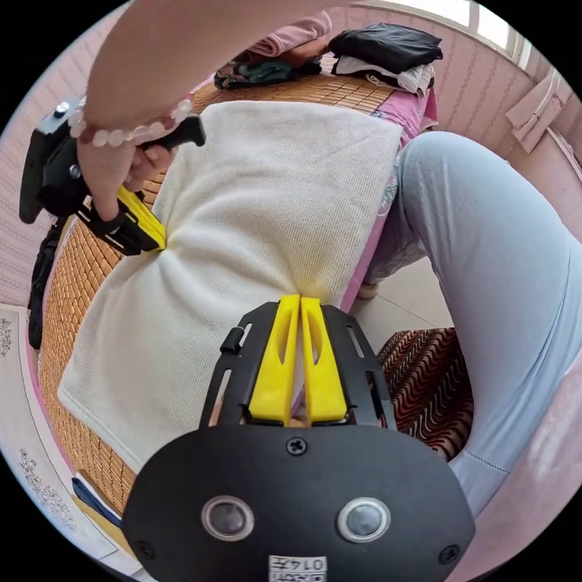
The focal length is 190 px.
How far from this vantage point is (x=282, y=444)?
45 mm

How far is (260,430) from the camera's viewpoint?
4.9cm

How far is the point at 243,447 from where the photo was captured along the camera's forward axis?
0.044 meters

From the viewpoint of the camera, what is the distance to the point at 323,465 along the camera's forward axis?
39 mm

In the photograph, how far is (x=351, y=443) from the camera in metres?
0.044

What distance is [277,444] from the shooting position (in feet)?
0.147

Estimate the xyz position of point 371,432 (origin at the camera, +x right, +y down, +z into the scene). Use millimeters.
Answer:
(24, 43, 46)

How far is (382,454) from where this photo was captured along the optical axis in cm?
3.9

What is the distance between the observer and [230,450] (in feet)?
0.141

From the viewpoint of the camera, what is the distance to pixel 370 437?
44 mm
